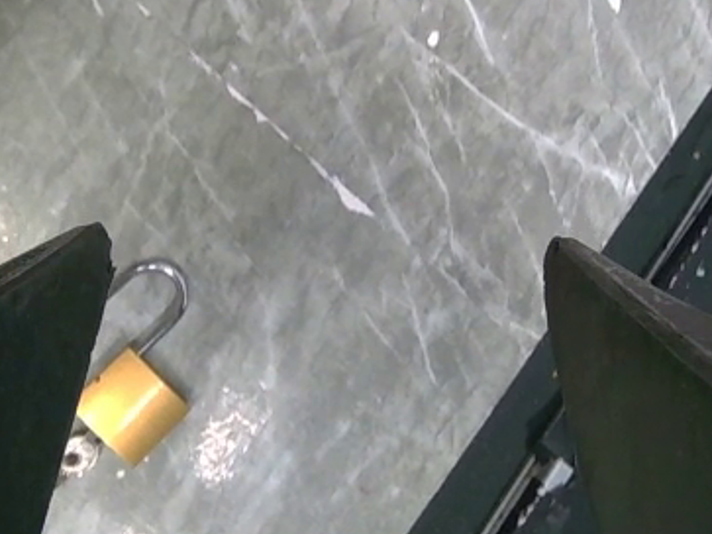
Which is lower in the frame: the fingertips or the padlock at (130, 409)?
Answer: the padlock at (130, 409)
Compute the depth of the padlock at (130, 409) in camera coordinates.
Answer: 29.8 centimetres
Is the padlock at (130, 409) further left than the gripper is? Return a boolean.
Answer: true
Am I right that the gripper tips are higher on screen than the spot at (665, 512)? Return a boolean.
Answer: true
